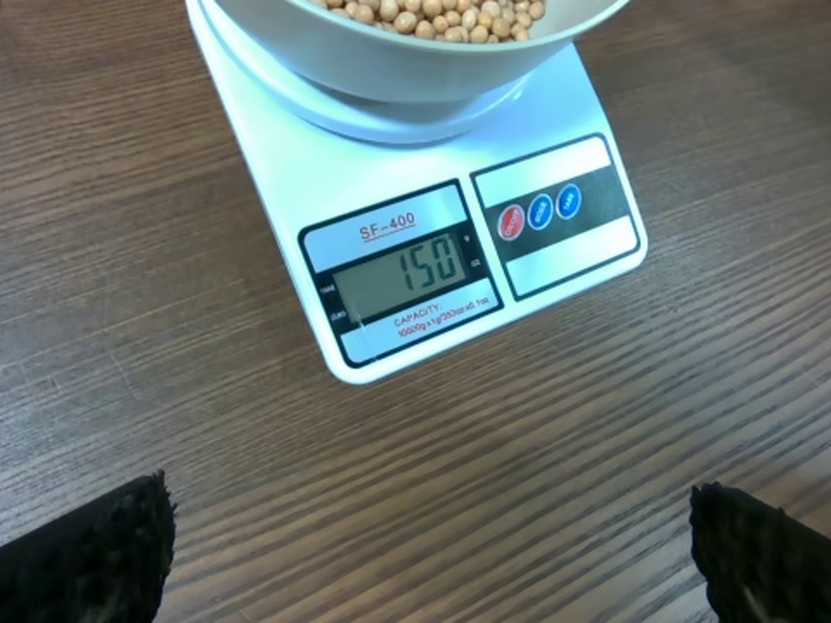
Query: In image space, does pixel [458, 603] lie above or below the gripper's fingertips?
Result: Pixel [458, 603] appears below the gripper's fingertips in the image.
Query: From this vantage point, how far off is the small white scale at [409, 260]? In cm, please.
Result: Somewhere near 21.8 cm.
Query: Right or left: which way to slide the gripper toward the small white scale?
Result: Confirmed: left.
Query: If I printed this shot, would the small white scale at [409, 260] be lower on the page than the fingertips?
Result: No.
